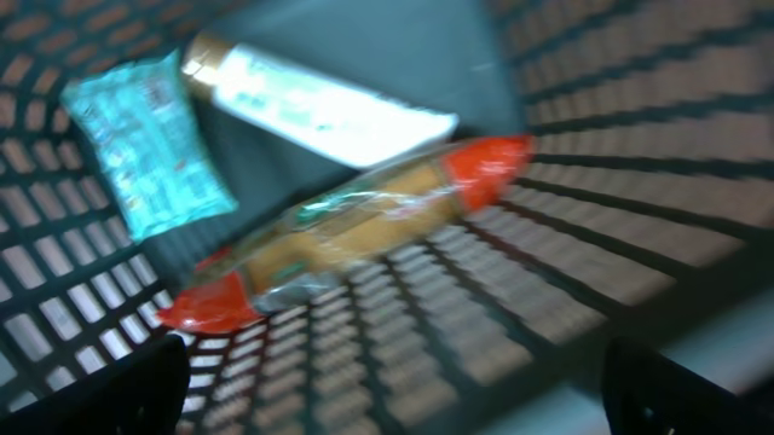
Quick one: the pale green soft packet relative to the gripper fingertips, in inches, axes x right, y down, z forward?
[-7.8, -4.8, 7.9]
